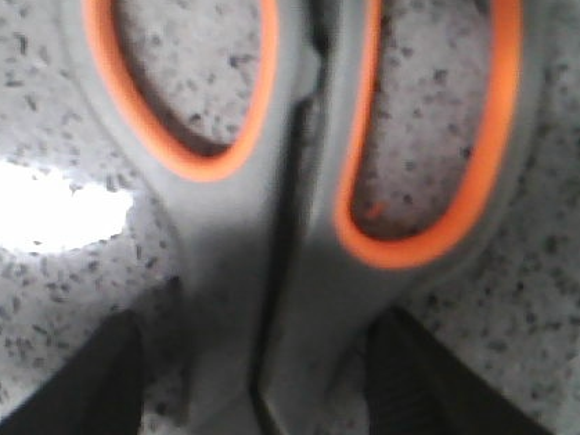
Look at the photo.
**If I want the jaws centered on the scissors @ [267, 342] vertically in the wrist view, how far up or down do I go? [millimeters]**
up: 3 mm

